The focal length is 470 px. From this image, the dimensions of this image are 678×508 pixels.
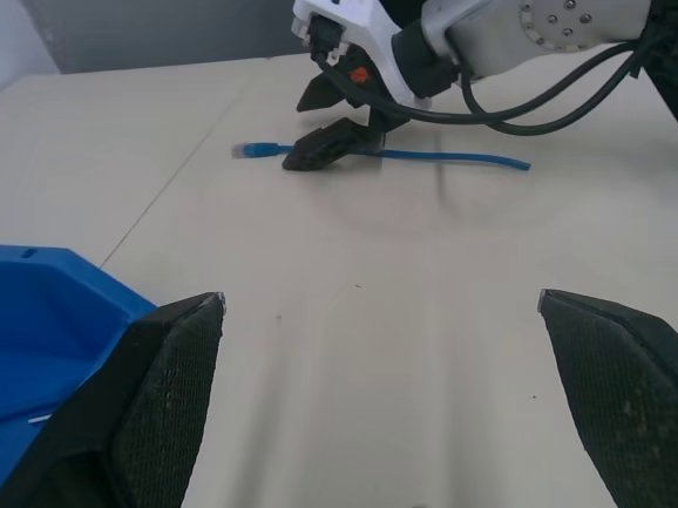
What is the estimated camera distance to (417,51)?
1.043 feet

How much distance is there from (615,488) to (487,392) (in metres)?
0.163

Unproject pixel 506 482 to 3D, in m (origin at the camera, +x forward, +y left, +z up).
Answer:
(0.196, -0.073, -0.100)

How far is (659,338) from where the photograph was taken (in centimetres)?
6.9

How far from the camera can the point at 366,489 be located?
0.667ft

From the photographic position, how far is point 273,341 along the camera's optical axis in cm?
27.4

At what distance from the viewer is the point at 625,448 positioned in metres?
0.071

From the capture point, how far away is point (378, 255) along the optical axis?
0.320m

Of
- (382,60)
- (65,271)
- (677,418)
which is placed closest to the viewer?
(677,418)

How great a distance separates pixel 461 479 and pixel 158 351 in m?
0.177

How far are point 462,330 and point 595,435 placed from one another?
7.27 inches

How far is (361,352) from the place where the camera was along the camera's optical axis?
26.1cm

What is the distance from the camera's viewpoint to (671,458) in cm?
6.1

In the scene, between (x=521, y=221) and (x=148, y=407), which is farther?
(x=521, y=221)

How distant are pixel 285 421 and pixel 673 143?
36.5cm

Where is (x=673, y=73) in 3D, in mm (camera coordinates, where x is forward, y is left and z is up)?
(278, -205, 111)

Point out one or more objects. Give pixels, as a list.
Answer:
- cable [442, 157]

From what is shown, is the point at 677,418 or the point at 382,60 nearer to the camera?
the point at 677,418
